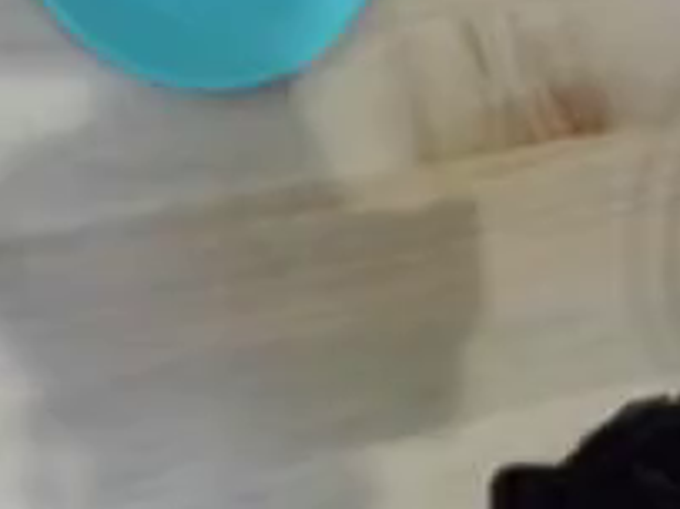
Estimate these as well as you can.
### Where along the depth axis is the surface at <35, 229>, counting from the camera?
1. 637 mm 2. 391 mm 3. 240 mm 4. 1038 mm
2. 391 mm

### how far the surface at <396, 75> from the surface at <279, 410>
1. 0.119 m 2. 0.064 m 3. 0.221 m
1. 0.119 m

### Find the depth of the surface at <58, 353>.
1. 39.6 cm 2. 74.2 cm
1. 39.6 cm

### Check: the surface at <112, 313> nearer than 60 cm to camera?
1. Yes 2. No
1. Yes

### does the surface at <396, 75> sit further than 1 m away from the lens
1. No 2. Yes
1. No

